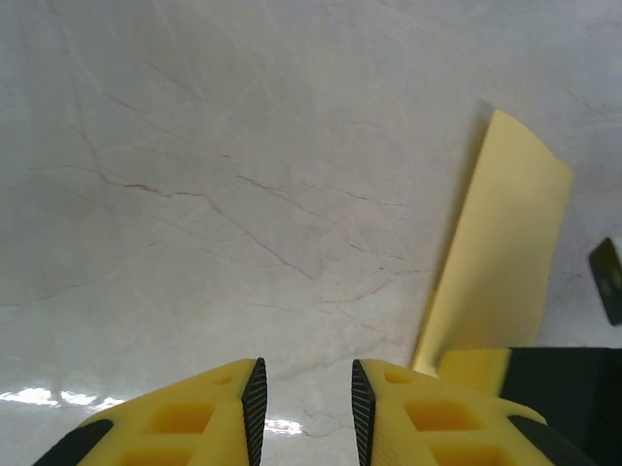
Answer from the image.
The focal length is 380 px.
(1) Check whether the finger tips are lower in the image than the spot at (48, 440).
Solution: no
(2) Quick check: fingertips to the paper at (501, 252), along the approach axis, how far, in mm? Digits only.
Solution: 129
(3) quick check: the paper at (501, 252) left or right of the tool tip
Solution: right
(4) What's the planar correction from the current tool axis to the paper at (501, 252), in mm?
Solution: right 116, down 36
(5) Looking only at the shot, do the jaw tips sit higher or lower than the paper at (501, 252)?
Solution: lower
